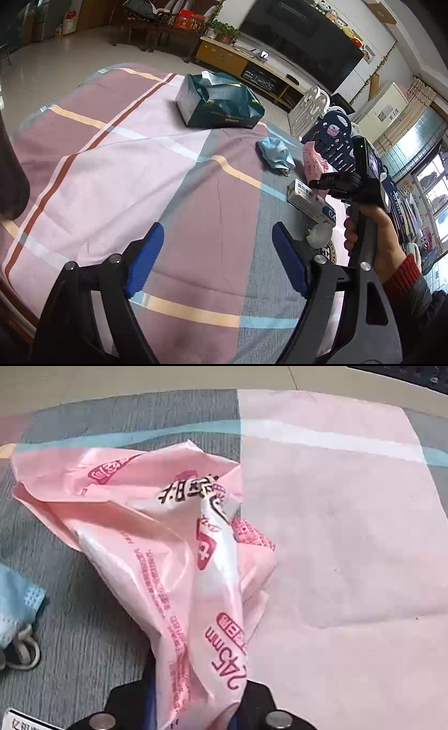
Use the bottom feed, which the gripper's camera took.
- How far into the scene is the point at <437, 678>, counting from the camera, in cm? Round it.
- approximately 12 cm
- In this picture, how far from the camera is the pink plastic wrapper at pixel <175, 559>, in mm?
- approximately 97 mm
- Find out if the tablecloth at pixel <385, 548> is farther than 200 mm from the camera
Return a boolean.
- false
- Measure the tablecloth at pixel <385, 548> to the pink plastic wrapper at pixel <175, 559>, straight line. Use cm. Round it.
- approximately 11 cm
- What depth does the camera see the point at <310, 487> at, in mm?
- approximately 173 mm
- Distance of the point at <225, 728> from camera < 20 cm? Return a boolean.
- true
